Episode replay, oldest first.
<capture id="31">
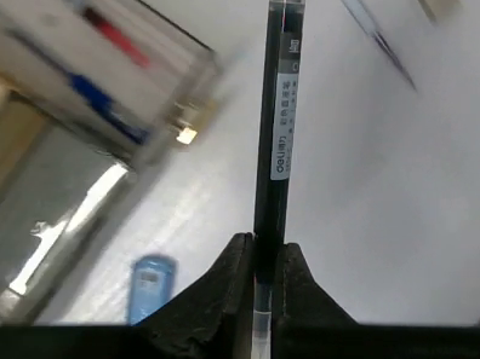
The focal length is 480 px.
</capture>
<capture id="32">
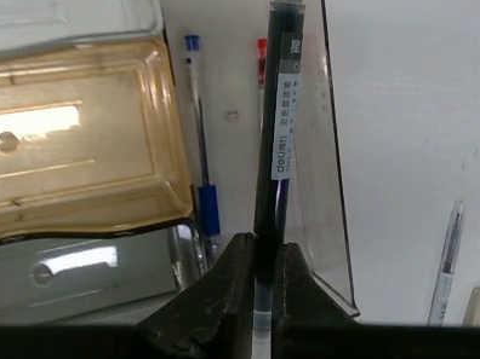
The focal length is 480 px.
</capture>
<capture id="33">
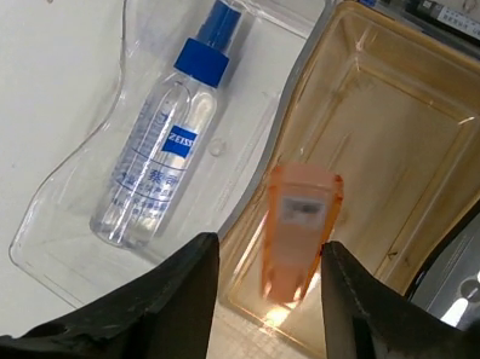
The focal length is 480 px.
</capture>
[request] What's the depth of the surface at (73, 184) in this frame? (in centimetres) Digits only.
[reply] 23.3
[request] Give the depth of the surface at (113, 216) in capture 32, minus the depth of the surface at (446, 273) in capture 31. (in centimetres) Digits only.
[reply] -5.5
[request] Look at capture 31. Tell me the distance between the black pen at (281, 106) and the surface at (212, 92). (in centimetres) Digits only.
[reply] 21.3
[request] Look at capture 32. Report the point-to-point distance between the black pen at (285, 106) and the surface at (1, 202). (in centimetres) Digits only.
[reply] 19.9
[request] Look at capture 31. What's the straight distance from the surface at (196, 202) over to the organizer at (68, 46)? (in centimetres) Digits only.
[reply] 13.2
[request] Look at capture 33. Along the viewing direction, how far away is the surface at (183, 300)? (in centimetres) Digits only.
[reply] 10.5
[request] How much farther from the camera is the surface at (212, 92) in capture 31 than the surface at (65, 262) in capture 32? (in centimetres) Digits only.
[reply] 5.2
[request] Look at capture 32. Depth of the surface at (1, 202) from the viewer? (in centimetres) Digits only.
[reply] 25.9
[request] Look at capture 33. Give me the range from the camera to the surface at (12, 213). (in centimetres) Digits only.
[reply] 29.1
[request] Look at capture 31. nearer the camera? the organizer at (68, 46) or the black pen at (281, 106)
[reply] black pen
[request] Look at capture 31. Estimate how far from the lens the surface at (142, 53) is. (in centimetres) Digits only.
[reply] 32.2
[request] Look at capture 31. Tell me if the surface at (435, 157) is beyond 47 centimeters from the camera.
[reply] no
